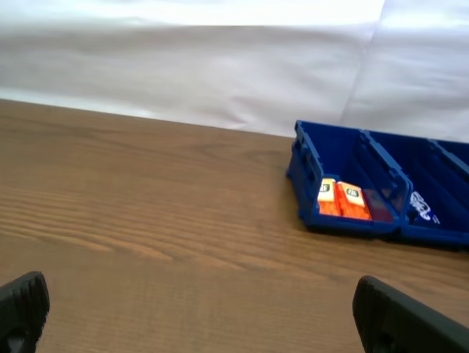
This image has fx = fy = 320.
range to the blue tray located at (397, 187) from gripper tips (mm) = 348
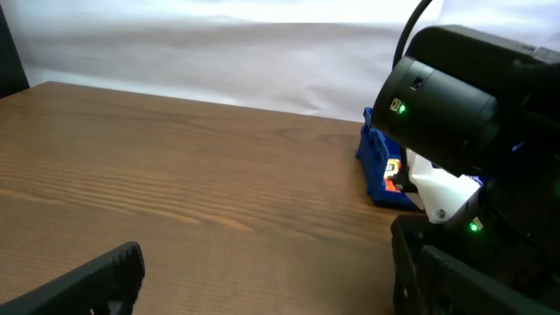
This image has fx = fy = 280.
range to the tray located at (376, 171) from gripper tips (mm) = 321
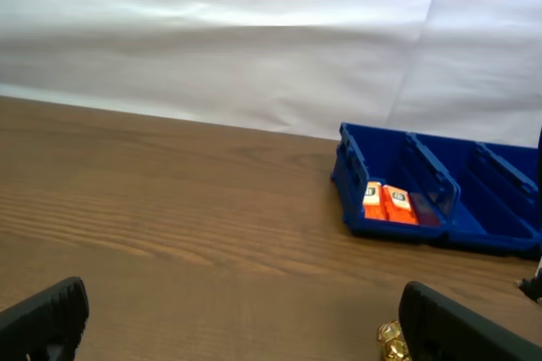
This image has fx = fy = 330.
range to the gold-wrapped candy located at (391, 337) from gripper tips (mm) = 226
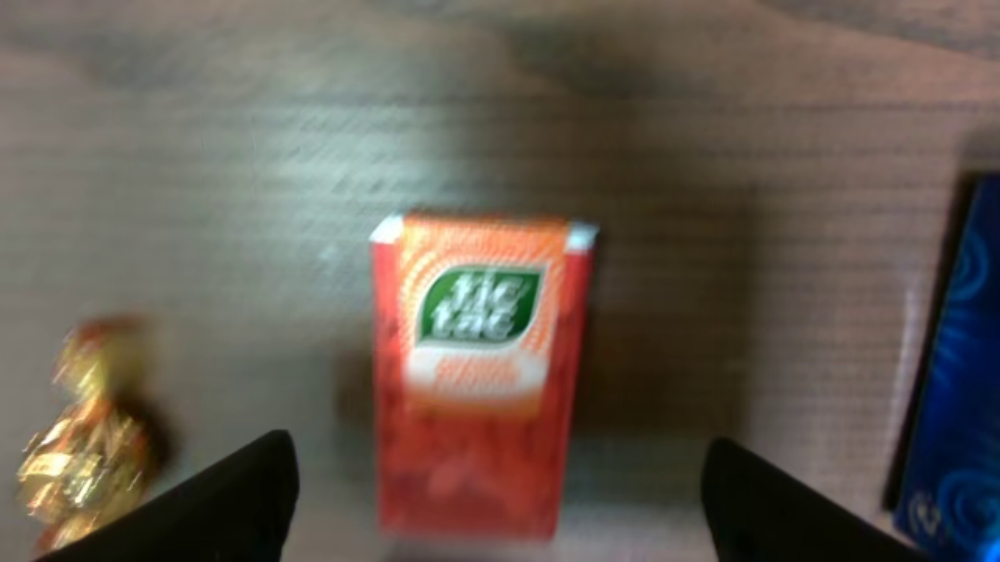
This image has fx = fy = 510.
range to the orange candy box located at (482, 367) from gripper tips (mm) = 20
